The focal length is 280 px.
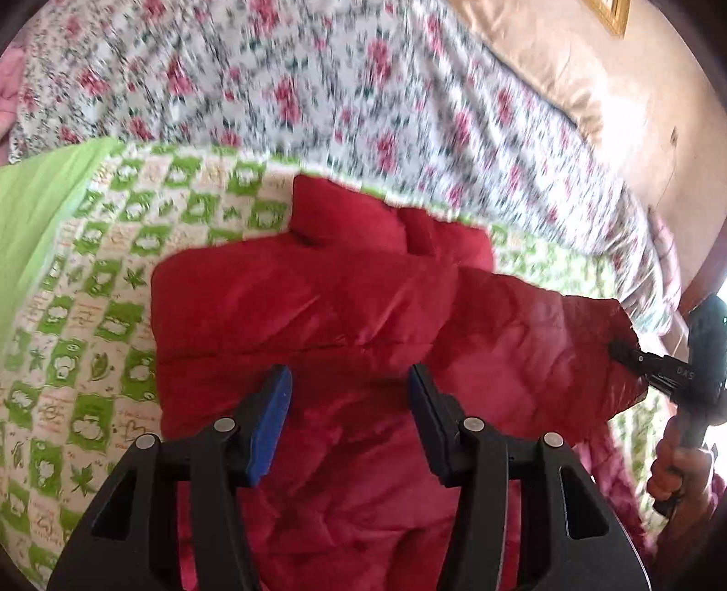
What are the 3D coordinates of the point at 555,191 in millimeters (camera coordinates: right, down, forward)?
(381, -204, 435)

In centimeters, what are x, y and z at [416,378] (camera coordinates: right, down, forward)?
(2.1, 3.2, 10.7)

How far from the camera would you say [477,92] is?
286 millimetres

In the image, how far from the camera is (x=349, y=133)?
12.31 inches

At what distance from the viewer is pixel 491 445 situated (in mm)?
65

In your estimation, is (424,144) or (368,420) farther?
(424,144)

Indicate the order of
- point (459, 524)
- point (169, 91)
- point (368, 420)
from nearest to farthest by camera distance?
point (459, 524) < point (368, 420) < point (169, 91)

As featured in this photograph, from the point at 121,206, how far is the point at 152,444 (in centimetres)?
30.3

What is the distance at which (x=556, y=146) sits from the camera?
1.317 ft

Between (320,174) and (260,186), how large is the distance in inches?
3.03

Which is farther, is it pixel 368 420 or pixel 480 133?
pixel 480 133

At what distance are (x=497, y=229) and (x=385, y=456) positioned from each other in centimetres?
43.4

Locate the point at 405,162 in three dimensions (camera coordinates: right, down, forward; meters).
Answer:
(0.059, -0.182, 0.355)

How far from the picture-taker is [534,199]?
0.44m

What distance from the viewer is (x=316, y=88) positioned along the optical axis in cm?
25.8

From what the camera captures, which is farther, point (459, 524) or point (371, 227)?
point (371, 227)

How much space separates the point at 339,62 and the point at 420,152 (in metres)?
0.16

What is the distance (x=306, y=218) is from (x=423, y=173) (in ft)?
0.69

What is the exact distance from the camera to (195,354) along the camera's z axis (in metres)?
0.12

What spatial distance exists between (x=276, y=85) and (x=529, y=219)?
49.2cm

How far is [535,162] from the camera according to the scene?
373 millimetres

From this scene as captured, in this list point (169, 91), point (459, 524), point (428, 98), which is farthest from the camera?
point (428, 98)

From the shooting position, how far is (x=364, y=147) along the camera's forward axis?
0.33 m
